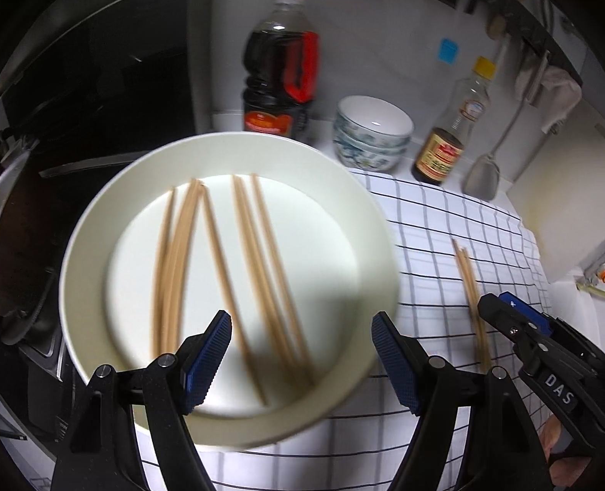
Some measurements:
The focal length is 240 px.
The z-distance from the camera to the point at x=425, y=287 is 25.6 centimeters.
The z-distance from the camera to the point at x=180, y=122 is 28.8 centimeters.
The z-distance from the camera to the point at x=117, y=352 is 14.4 centimeters.
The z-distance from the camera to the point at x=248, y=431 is 10.8 centimeters.
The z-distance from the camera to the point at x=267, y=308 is 19.0 centimeters.
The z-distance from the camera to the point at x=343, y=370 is 14.9 centimeters.
